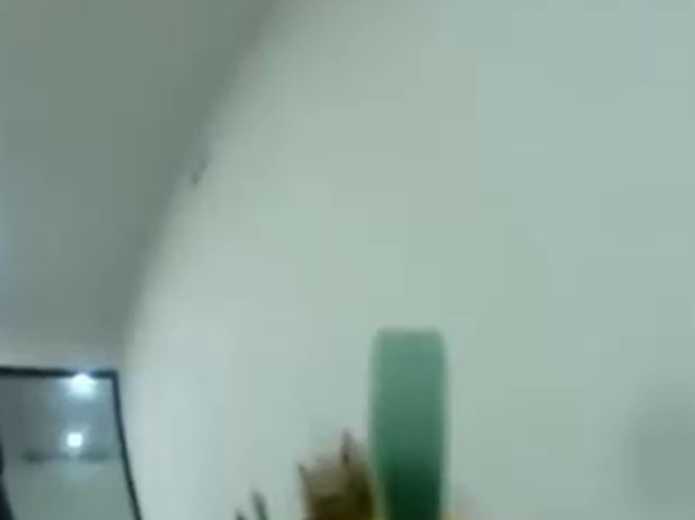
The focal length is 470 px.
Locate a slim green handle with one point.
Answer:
[409,433]

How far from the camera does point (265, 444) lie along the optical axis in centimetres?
105.2

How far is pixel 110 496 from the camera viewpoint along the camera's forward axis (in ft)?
6.966

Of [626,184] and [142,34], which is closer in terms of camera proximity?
[626,184]

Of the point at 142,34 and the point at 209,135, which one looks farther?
the point at 209,135

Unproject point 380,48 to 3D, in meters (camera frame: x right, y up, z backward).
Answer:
(0.053, 0.432, -0.891)

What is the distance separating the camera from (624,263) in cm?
46.4

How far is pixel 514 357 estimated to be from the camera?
0.567 meters

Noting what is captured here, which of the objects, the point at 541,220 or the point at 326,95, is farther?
the point at 326,95

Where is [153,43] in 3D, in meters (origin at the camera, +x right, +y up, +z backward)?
(-0.679, 0.735, -1.389)

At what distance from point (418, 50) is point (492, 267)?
444 mm

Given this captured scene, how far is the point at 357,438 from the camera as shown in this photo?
0.789 metres

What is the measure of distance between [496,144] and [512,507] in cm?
50.6

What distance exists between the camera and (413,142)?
77.3 cm

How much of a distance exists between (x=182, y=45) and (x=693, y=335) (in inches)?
64.00

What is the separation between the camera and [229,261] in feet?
4.310

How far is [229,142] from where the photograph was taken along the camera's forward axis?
4.760 feet

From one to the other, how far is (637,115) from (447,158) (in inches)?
12.05
